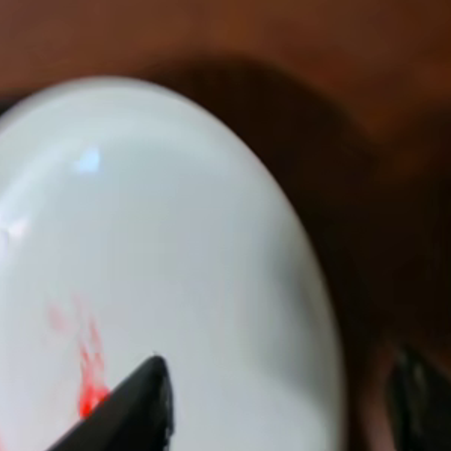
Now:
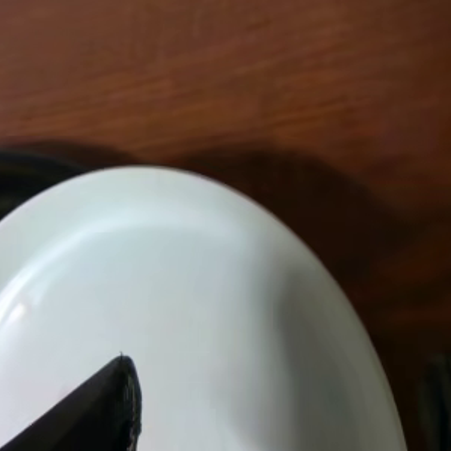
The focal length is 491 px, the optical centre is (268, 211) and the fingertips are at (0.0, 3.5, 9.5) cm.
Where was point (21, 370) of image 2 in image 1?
[15, 296]
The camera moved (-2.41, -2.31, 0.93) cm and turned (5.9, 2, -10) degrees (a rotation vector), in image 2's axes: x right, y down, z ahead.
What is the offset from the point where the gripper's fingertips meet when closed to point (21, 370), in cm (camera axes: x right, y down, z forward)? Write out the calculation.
Match in image 1: (15, 296)
Lens distortion: small
Corrected for the turn = (15, 296) rotated by (-5.9, -2, 10) degrees = (-28, 302)
Parallax in y = 302 - 370 = -68 px
Pixels from centre = 302 - 211 = 91 px
Depth = (focal length * move down - pixels from centre * move ahead) / parallax = (491 * (-2.31) - 91 * 0.93) / (-68) = (-1134.21 - 84.63) / (-68) = -1218.84 / (-68) = 17.9 cm
Right of the camera = (x - centre x) * depth / focal length = (21 - 268) * 17.9 / 491 = -9.0 cm
Down from the camera = (y - centre y) * depth / focal length = (370 - 211) * 17.9 / 491 = 5.8 cm
From the fingertips = (right, down, depth) - fingertips = (-9.0, 5.8, 17.9) - (0.0, 3.5, 9.5) = (-9.0, 2.3, 8.4) cm
Between the fingers? no
